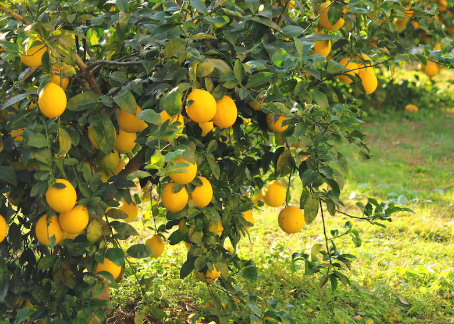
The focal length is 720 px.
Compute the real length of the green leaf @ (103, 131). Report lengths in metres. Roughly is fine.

0.1

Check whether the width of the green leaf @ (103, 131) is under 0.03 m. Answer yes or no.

no

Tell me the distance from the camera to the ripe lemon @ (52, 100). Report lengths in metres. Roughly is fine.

1.6

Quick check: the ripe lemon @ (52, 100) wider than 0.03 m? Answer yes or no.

yes

